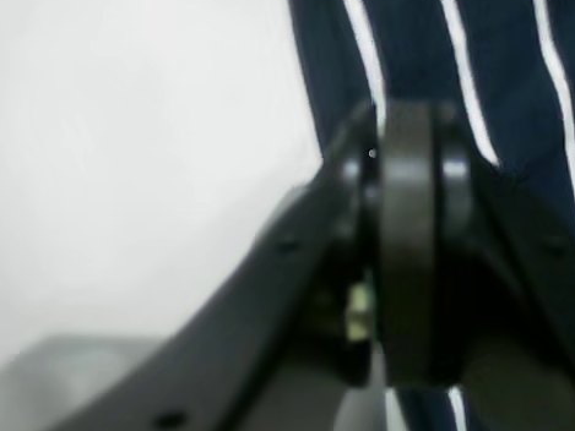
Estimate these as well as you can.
(1) I'd like the distance from the camera to pixel column 468, row 71. (in centimeters)
Solution: 17 centimetres.
(2) Report the depth value at pixel column 16, row 250. (in centimeters)
Solution: 15 centimetres.
(3) In three-dimensional space, how far apart are pixel column 403, row 12 and pixel column 440, row 18? (in centimeters)
Solution: 1 centimetre.
(4) What is the distance between pixel column 16, row 250 and pixel column 199, row 370, measured point to point? (in centimeters)
Solution: 9 centimetres.
